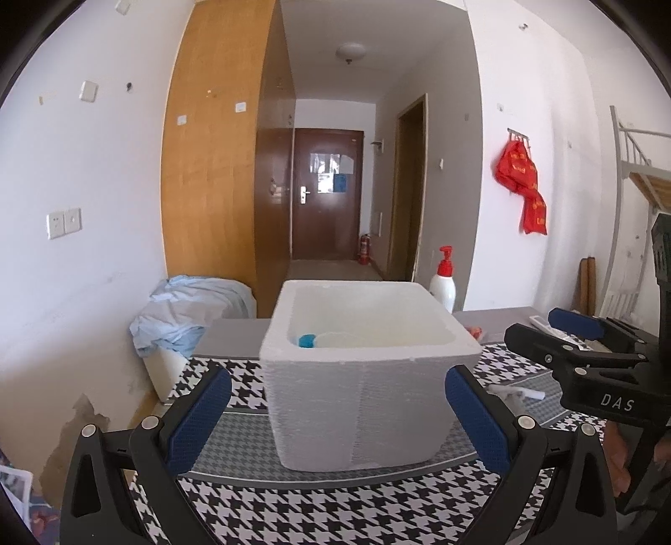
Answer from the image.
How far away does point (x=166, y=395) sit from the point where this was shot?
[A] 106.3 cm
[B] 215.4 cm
[A] 106.3 cm
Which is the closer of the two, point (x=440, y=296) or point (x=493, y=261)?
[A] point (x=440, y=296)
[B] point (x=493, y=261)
[A] point (x=440, y=296)
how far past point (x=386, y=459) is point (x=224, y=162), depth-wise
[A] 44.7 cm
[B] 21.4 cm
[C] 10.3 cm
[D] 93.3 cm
[D] 93.3 cm
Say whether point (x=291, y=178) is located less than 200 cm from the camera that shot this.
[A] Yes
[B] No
[B] No
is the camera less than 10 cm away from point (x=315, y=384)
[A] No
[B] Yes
[A] No
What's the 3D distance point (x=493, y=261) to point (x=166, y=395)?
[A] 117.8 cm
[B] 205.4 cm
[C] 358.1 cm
[B] 205.4 cm
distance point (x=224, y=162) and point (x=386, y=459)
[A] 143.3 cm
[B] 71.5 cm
[A] 143.3 cm
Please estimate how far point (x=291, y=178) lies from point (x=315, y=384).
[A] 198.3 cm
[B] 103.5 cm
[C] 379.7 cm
[C] 379.7 cm
